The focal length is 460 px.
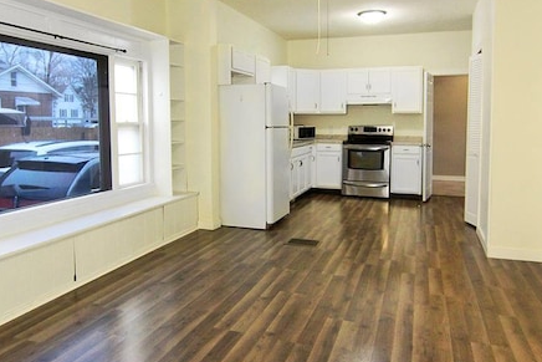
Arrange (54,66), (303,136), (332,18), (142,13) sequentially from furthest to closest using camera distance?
1. (303,136)
2. (332,18)
3. (142,13)
4. (54,66)

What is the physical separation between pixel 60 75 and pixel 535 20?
4.31 metres

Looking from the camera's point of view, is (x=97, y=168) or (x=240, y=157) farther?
(x=240, y=157)

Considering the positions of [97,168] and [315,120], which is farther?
[315,120]

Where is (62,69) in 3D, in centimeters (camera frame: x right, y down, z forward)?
(-187, -101, 405)

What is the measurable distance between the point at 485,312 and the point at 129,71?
4074mm

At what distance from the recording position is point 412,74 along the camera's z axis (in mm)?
7655

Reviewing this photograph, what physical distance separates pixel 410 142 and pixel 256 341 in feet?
18.9

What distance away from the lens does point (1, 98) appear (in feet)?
11.2

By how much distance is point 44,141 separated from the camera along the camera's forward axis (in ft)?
12.7

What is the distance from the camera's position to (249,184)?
5.59 metres

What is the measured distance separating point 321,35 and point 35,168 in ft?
18.7

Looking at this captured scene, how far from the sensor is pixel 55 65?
3962 millimetres

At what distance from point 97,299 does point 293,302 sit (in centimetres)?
147

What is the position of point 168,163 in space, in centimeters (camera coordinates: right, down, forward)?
(-118, -20, 523)

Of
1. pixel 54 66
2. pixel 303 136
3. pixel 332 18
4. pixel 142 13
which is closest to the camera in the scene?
pixel 54 66

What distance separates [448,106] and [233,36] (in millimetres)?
5643

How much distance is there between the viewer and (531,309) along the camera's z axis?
331 cm

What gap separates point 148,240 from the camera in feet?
15.2

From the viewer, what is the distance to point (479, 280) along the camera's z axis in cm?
390

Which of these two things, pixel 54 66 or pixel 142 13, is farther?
pixel 142 13

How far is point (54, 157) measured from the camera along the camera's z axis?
13.0ft

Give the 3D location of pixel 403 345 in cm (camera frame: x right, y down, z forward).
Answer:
(78, 97, 278)
